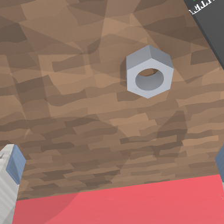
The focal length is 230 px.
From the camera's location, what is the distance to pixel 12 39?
0.13 meters

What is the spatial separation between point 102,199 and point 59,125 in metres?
0.15

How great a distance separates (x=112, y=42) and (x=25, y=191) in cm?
22.3

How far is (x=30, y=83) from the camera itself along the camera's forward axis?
0.494 ft

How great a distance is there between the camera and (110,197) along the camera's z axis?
11.37 inches

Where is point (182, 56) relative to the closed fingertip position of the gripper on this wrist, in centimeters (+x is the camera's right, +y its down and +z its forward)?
(3.7, -5.4, 1.1)

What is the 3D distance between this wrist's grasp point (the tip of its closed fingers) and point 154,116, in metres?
0.06

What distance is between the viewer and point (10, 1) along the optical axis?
0.11 m

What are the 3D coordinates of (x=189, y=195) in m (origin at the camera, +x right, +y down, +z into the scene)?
(0.098, 0.105, 0.285)

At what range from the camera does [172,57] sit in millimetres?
135

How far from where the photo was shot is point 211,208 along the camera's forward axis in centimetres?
32.0

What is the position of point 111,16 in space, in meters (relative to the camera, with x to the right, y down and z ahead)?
(0.000, -0.049, 0.117)

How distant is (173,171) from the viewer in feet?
0.78

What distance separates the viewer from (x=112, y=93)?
0.16 m

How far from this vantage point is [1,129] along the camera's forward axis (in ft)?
0.61

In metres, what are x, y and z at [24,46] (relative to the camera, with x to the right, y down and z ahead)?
(-0.050, -0.037, 0.130)

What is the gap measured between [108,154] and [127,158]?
20 millimetres

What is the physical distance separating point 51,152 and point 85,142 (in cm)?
3.6

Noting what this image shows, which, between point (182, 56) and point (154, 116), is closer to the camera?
point (182, 56)

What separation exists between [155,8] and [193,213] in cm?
31.4

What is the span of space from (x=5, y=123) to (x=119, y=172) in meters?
0.12
